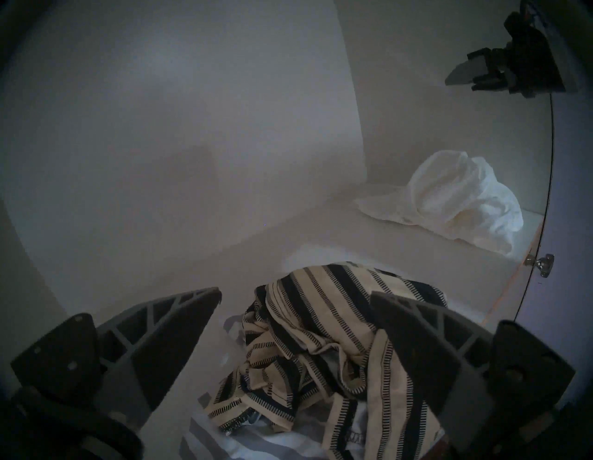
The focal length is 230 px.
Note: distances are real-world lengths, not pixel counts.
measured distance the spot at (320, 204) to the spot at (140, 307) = 66 centimetres.
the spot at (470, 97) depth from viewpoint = 41 centimetres.
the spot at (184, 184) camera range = 51 centimetres.
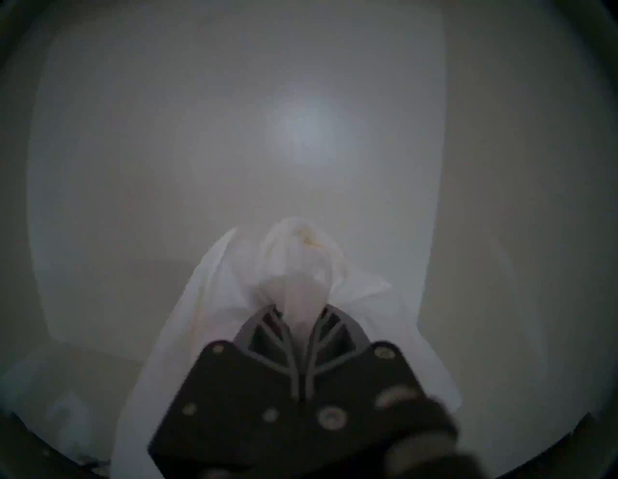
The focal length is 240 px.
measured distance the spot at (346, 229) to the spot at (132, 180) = 42 centimetres.
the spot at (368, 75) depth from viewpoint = 39 centimetres.
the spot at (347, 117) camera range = 40 centimetres.
